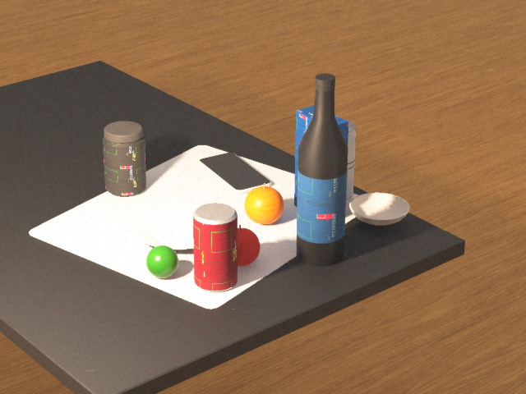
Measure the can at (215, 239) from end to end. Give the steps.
Actual size ≈ 13.3 cm
Opposite edges: (215, 203), (215, 291)
Size in the image = 291 − 203 = 88 px
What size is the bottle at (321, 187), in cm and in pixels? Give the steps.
Actual size ≈ 30.6 cm
Opposite edges: (319, 265), (326, 74)
Size in the image = √((326 − 319)² + (265 − 74)²) = 191 px
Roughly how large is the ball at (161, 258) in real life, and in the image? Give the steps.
Actual size ≈ 4.9 cm
Opposite edges: (161, 245), (161, 277)
Size in the image = 277 − 245 = 32 px
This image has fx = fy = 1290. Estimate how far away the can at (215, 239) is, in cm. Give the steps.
Distance from the camera = focal length × actual size / size in the image = 1290 × 13.3 / 88 = 195.0 cm
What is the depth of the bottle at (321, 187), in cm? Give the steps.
Distance from the camera = focal length × actual size / size in the image = 1290 × 30.6 / 191 = 206.7 cm
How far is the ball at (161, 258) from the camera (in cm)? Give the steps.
Distance from the camera = focal length × actual size / size in the image = 1290 × 4.9 / 32 = 197.5 cm
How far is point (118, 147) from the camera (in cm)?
218.5
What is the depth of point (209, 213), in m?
1.912
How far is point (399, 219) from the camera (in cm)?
212.7
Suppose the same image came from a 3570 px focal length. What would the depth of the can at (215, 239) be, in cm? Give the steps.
Distance from the camera = focal length × actual size / size in the image = 3570 × 13.3 / 88 = 539.6 cm
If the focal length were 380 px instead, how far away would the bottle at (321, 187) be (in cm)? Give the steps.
Distance from the camera = focal length × actual size / size in the image = 380 × 30.6 / 191 = 60.9 cm
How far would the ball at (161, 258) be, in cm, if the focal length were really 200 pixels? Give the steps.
Distance from the camera = focal length × actual size / size in the image = 200 × 4.9 / 32 = 30.6 cm
